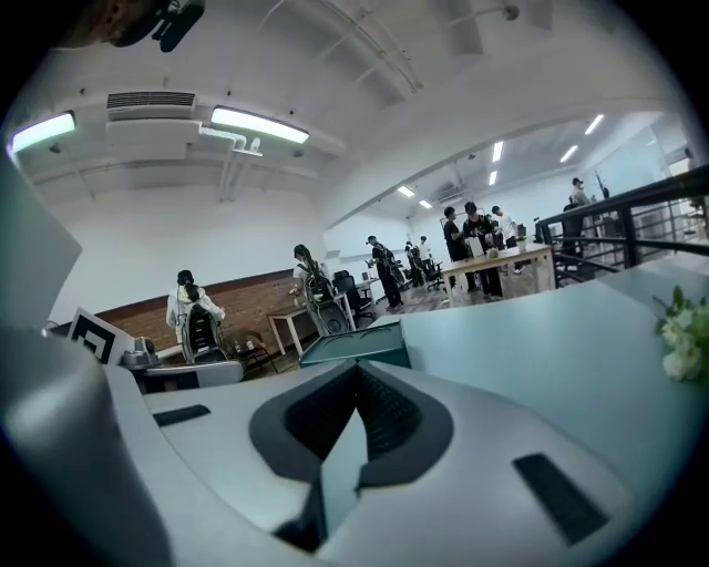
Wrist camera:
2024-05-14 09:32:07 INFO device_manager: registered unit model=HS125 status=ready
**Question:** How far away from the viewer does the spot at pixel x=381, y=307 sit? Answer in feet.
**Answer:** About 13.4 feet.

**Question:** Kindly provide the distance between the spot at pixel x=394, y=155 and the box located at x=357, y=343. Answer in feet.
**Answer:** About 9.3 feet.

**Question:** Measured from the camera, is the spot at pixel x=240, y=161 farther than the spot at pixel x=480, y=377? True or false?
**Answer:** True.

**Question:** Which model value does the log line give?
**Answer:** The log line gives the model as HS125.

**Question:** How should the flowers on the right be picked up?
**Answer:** Gently by the stems, avoiding the petals.

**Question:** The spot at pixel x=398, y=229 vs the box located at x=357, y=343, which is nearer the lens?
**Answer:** The box located at x=357, y=343.

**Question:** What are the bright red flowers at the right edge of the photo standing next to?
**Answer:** The flowers are white, beside a pale surface.

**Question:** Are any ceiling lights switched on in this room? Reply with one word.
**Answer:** Yes

